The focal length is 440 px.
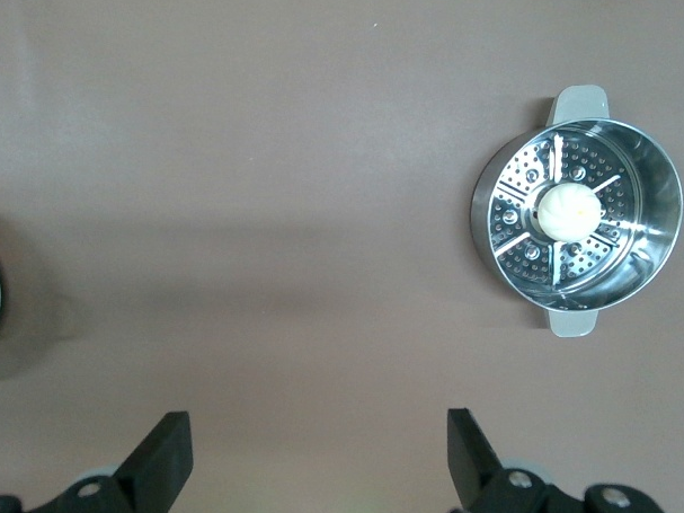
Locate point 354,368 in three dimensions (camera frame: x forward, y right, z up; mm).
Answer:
(643, 18, -165)

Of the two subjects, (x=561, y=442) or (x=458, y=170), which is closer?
(x=458, y=170)

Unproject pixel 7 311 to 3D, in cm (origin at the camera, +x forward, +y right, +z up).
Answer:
(64.1, -48.9, -8.1)

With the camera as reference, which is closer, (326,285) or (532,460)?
(326,285)

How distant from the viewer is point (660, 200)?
0.537 meters

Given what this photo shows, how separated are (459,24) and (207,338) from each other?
0.551 meters

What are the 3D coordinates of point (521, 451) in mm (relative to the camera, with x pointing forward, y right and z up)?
(661, 276, -300)

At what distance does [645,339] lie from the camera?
0.624m

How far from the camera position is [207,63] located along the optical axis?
0.572 meters

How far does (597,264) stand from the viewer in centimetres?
59.5

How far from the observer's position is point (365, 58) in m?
0.565

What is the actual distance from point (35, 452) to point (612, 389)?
34.99 inches

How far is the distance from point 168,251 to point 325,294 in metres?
0.229

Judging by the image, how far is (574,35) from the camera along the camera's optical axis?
0.553m

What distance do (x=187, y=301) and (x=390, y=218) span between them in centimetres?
31.4

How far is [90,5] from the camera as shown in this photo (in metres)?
0.563

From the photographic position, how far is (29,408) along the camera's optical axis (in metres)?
0.667

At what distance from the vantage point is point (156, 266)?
623 millimetres

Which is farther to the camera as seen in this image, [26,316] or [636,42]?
[26,316]

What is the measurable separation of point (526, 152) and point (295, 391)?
1.539 feet

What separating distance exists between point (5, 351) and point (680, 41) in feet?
3.385
